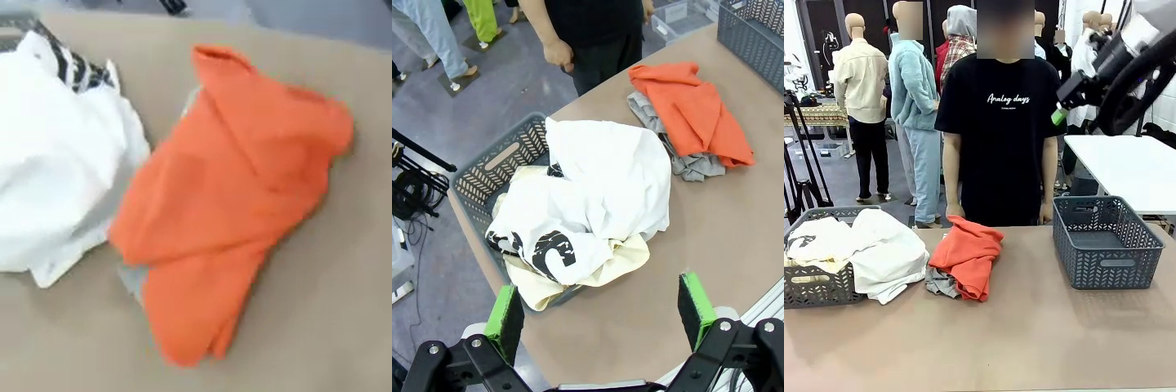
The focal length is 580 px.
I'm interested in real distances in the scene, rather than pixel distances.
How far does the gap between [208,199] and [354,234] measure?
149 mm

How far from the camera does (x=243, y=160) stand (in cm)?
55.2

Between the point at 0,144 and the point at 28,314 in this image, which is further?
the point at 28,314

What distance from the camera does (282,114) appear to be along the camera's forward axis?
1.813ft

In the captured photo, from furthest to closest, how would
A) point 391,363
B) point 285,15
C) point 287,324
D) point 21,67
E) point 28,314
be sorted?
point 285,15, point 28,314, point 21,67, point 287,324, point 391,363

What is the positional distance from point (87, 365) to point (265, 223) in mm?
271

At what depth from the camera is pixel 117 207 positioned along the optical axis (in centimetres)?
64.7

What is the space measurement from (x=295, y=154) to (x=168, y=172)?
121mm

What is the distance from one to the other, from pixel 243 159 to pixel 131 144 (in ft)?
0.52

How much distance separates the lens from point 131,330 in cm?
62.9

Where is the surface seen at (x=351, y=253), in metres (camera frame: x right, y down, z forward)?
(0.152, 0.055, 0.558)

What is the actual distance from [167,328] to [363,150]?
0.27 metres

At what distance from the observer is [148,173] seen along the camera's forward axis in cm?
58.9

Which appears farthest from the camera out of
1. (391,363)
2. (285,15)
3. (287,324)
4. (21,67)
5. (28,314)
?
(285,15)

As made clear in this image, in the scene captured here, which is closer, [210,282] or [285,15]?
[210,282]

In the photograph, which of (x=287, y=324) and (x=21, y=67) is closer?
(x=287, y=324)

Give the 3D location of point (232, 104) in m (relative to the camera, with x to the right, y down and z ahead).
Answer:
(0.034, -0.089, 0.564)

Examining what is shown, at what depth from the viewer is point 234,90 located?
56.9cm

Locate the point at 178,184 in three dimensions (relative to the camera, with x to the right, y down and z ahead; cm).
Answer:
(-1.7, -1.1, 55.6)

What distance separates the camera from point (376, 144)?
1.903 feet

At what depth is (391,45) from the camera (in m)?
1.54

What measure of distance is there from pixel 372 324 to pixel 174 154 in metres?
0.25

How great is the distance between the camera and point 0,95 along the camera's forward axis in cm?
61.5
